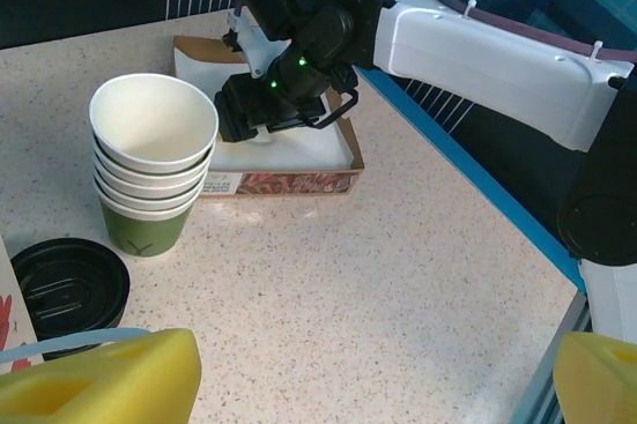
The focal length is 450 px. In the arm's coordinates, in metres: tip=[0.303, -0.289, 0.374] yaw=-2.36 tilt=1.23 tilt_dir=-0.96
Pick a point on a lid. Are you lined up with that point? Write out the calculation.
Lid: pixel (64, 284)
Going straight down, the gripper lands: below the picture
Offset right in the picture ≈ -0.134 m
Offset up in the picture ≈ 0.142 m
Picture right, in the arm's axes = (cos(yaw), sin(yaw)) = (cos(-2.36), sin(-2.36)) = (-0.710, -0.704)
Picture up, in the arm's axes = (-sin(yaw), cos(yaw)) = (0.704, -0.710)
Move = offset right × picture right + offset up × picture up = -0.134 × (-0.710, -0.704) + 0.142 × (0.704, -0.710) = (0.195, -0.006) m
New position = tip + move = (0.303, -0.289) + (0.195, -0.006) = (0.498, -0.295) m
Distance to move = √(0.195² + (-0.006)²) = 0.195 m
Lined up (within 0.02 m)? 0.195 ≥ 0.02, so no
